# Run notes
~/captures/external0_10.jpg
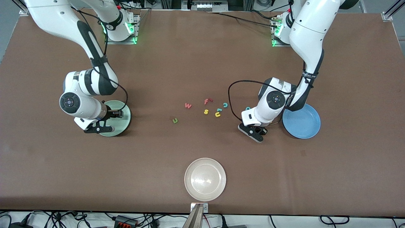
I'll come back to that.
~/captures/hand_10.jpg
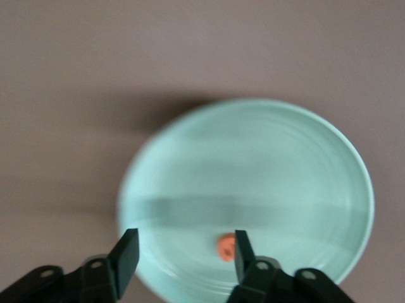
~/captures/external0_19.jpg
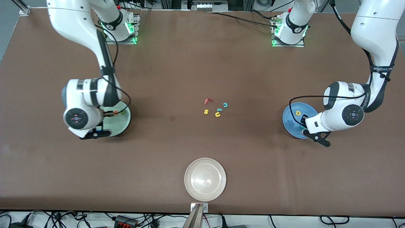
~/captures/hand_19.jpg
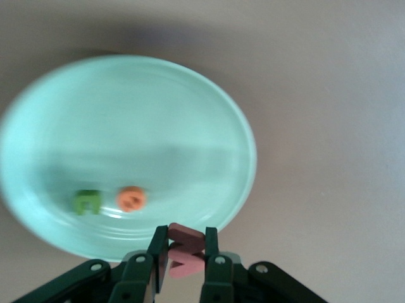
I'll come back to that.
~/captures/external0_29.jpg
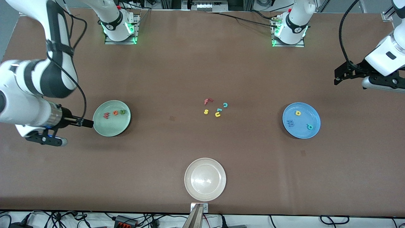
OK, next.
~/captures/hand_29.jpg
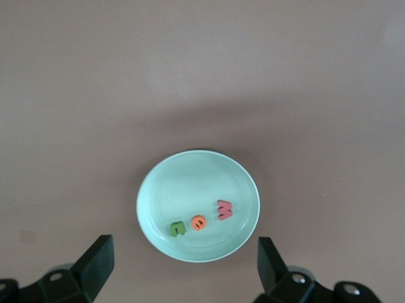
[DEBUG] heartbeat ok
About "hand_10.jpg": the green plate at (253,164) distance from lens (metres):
0.202
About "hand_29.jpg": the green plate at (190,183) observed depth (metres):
0.408
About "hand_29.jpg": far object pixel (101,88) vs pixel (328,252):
pixel (328,252)
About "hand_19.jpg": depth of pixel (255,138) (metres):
0.236
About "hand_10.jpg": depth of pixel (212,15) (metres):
0.175
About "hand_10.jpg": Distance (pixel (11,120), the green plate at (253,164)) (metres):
0.201
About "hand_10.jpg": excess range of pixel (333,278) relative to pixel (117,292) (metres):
0.094
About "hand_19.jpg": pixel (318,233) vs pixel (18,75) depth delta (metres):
0.159
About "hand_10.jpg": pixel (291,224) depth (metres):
0.216
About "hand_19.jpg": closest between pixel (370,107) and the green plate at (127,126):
green plate at (127,126)
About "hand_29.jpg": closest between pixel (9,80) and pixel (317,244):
pixel (9,80)
